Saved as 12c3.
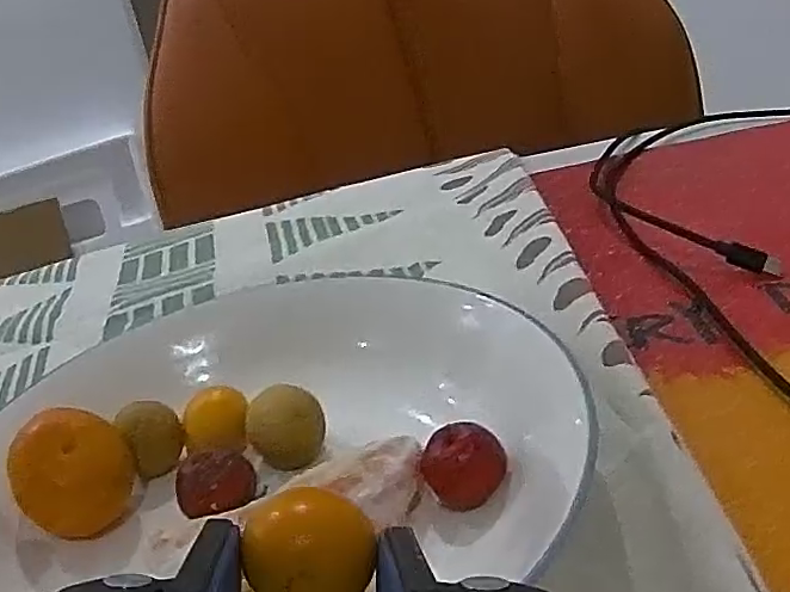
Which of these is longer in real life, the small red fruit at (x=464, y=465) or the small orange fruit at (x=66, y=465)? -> small orange fruit
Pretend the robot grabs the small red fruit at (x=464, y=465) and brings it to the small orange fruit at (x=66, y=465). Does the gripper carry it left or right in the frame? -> left
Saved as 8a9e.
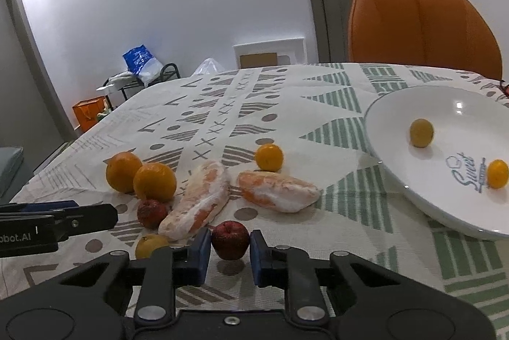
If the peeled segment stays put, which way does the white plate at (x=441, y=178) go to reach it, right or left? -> left
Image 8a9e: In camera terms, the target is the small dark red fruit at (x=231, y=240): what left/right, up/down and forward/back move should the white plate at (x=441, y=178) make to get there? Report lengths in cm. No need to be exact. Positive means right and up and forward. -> -17, -3, -4
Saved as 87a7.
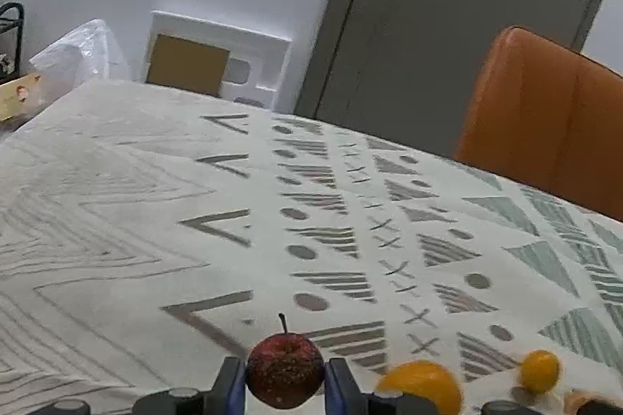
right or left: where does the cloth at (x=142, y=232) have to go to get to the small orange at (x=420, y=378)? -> right
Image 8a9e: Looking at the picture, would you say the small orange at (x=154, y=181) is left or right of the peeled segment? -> left
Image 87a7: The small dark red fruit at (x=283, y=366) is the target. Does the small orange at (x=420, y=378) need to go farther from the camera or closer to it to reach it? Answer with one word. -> closer
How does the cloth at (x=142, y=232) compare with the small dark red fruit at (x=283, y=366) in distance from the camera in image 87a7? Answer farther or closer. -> farther
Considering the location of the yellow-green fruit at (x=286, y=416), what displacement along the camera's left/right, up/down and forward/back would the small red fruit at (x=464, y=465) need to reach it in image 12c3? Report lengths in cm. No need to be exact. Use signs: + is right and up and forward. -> -5, 1, 4
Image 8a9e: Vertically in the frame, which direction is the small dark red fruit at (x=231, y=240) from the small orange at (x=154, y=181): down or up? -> down
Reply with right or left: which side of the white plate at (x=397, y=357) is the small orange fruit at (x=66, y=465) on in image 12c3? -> left
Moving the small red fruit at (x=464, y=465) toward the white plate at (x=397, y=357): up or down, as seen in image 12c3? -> up
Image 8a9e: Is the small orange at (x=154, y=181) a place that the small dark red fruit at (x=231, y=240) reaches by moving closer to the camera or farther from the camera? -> farther
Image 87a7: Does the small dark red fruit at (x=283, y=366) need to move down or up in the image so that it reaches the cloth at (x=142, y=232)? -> up
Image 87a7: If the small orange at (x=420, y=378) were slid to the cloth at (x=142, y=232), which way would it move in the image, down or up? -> up
